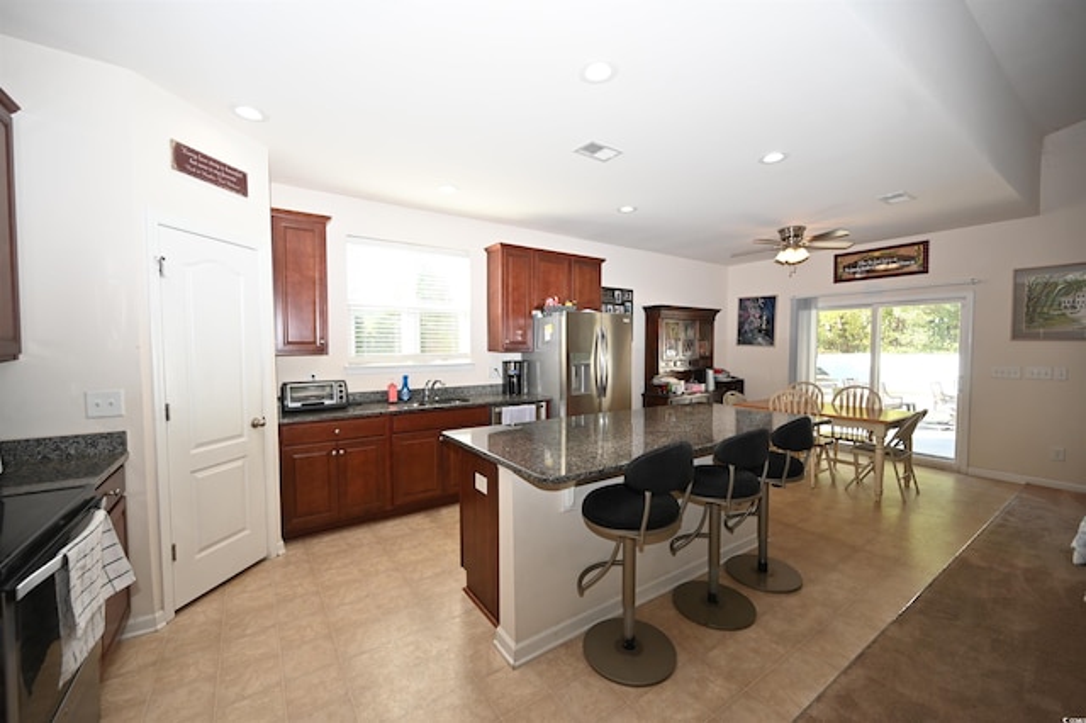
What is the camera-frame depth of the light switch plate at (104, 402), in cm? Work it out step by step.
Opposite edges: (84, 404), (124, 404)
Real size across the view ≈ 19.4 cm
Size in the image = 124 − 84 = 40 px
Focal length ≈ 440 px
Depth = focal length × real size ÷ size in the image = 440 × 19.4 ÷ 40 = 213.4 cm
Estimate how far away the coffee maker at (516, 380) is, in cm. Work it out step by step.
Opposite edges: (514, 359), (514, 396)
Real size across the view ≈ 39.7 cm
Size in the image = 396 − 359 = 37 px
Depth = focal length × real size ÷ size in the image = 440 × 39.7 ÷ 37 = 472.1 cm
